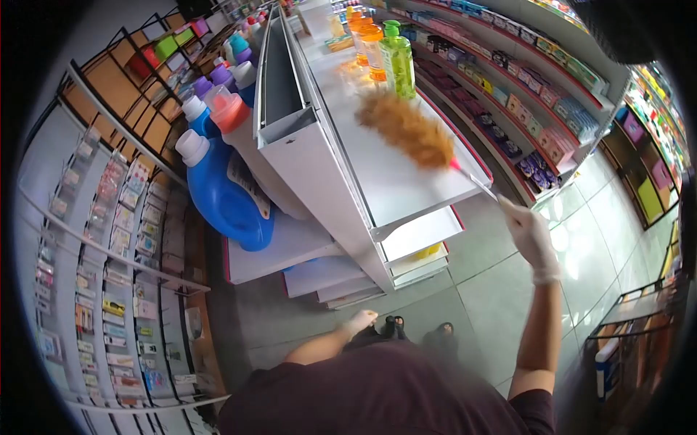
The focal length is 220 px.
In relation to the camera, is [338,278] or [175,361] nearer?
[338,278]

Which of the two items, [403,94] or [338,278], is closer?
[403,94]

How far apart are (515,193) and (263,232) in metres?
1.598

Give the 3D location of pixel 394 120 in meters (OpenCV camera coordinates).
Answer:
(0.085, -0.223, 0.447)

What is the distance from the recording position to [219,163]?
0.335 metres

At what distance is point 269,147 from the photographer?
182mm

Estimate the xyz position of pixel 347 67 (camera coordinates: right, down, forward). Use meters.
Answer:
(-0.030, -0.559, 0.661)

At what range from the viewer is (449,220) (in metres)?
0.696

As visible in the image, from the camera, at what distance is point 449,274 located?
1.270 m

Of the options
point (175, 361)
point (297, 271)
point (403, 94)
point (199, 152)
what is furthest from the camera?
point (175, 361)

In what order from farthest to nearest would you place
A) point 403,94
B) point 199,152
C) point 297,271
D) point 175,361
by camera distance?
point 175,361 → point 297,271 → point 403,94 → point 199,152

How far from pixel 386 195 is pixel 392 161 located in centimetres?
8.8

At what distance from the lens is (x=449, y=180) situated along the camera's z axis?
0.452m

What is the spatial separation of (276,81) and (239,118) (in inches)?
3.36

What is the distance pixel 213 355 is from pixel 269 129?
190.3 centimetres

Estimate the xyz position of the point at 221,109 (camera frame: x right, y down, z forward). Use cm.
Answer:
(-19.6, -16.5, 25.2)

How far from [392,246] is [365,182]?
303mm

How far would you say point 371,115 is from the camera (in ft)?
1.627

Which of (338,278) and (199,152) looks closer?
(199,152)

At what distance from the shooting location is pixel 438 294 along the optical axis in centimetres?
125.6

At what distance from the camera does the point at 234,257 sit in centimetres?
49.2

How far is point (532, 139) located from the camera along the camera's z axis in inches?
40.80

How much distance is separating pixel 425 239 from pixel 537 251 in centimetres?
44.7
